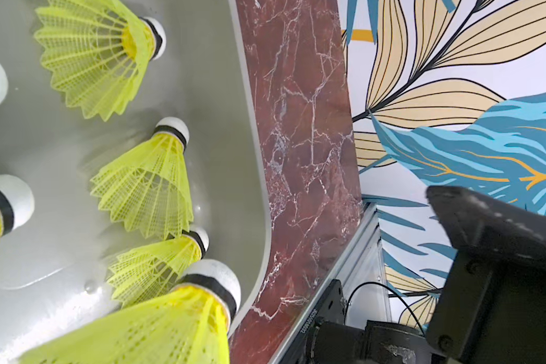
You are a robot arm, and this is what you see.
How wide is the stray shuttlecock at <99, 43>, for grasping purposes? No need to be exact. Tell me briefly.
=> Maybe 0.07 m.
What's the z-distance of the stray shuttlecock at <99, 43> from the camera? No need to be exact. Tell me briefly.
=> About 0.22 m.
